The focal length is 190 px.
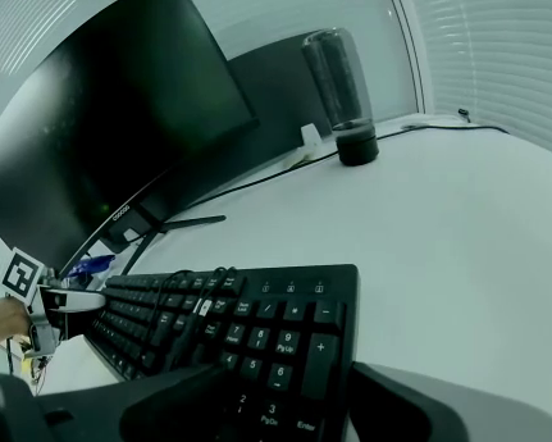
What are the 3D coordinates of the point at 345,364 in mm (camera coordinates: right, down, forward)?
(35, 70, 76)

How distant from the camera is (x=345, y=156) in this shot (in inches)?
12.22

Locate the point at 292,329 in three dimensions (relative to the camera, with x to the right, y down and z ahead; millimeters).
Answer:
(9, 58, 93)

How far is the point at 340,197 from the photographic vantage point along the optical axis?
24.8 cm

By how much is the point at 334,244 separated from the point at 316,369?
127 millimetres

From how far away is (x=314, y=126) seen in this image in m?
0.450

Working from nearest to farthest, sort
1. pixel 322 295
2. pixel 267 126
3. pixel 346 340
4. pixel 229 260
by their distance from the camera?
pixel 346 340, pixel 322 295, pixel 229 260, pixel 267 126

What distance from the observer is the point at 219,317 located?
0.399 feet

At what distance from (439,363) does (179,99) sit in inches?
17.91

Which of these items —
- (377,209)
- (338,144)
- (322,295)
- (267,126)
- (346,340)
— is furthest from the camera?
(267,126)

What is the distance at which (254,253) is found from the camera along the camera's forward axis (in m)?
0.228

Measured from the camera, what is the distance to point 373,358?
90 millimetres

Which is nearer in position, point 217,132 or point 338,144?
point 338,144

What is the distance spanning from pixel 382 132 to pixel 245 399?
1.676ft

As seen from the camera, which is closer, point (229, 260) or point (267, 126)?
point (229, 260)

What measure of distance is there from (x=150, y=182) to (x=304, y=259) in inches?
12.46

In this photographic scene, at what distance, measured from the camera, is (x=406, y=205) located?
0.187 metres

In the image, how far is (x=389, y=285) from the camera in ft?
0.415

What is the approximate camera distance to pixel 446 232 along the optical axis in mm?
139

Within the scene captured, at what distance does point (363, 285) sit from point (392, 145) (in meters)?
0.305

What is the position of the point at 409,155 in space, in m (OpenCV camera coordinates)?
(0.207, -0.112, 0.273)

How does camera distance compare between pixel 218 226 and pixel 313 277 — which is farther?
pixel 218 226

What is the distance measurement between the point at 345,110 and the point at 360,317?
274 millimetres
